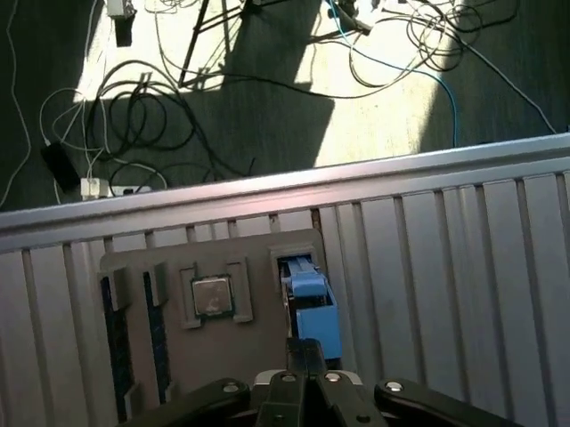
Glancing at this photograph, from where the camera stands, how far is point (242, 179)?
33.5 cm

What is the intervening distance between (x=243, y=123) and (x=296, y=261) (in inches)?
37.56

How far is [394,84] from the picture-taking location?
1.166 meters

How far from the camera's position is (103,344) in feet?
1.097

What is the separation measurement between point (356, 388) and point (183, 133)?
117.1 centimetres

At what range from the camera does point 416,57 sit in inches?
45.84

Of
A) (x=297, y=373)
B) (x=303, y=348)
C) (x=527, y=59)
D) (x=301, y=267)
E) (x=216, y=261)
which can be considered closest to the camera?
(x=297, y=373)

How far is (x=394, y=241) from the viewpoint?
0.335m

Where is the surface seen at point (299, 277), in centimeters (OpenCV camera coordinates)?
(0.9, 3.5, 20.7)

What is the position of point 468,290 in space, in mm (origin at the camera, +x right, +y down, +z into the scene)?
(176, 69, 336)

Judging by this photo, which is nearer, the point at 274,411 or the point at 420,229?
the point at 274,411

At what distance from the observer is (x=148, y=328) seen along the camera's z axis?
0.300m

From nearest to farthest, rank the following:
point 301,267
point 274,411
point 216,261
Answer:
point 274,411 < point 301,267 < point 216,261

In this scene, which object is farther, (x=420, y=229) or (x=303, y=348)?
(x=420, y=229)

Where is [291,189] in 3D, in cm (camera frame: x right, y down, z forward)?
(0.6, -2.8, 33.6)

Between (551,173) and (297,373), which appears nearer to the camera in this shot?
(297,373)

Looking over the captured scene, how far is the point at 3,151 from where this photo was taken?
3.881ft

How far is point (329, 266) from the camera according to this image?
335mm

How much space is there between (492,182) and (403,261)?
114 millimetres

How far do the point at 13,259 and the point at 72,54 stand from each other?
3.685 ft

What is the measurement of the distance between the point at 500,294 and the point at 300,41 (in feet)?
3.510

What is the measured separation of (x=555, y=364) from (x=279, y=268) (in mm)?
285

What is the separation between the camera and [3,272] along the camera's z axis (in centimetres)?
33.4
